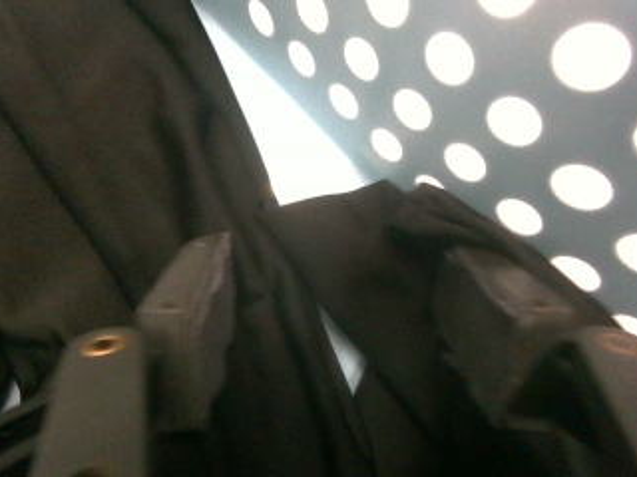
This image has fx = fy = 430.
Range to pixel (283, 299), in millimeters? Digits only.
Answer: 107
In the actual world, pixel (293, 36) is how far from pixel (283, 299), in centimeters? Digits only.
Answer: 6.2
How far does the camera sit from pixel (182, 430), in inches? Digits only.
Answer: 2.6
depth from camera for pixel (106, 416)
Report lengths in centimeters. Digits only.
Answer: 5.1
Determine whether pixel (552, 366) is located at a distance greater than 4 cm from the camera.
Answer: Yes.
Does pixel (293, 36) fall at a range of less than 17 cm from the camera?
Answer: Yes.
